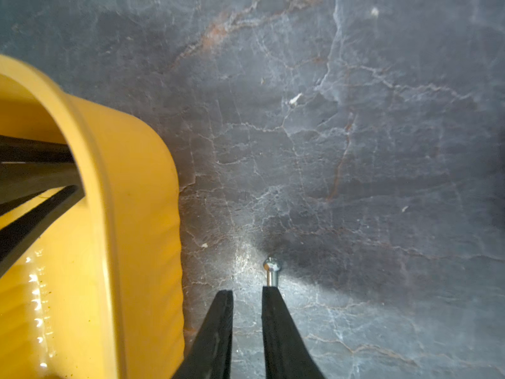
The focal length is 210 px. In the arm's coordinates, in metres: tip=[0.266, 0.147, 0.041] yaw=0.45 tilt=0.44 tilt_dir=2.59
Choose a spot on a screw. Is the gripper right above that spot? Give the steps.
Screw: pixel (272, 265)
Where the gripper would land: (263, 270)
Offset right in the picture ≈ 0.006 m
Offset up in the picture ≈ 0.003 m
Picture right, in the arm's axes = (cos(yaw), sin(yaw)) = (cos(0.45), sin(0.45)) = (0.900, 0.435)
Picture up, in the arm's axes = (-sin(yaw), cos(yaw)) = (-0.435, 0.900)
Move = offset right × picture right + offset up × picture up = 0.006 × (0.900, 0.435) + 0.003 × (-0.435, 0.900) = (0.004, 0.005) m
New position = tip + move = (0.266, 0.147) + (0.004, 0.005) = (0.270, 0.152) m
Distance to move = √(0.004² + 0.005²) = 0.006 m
Lined up (within 0.02 m)? 0.006 < 0.02, so yes
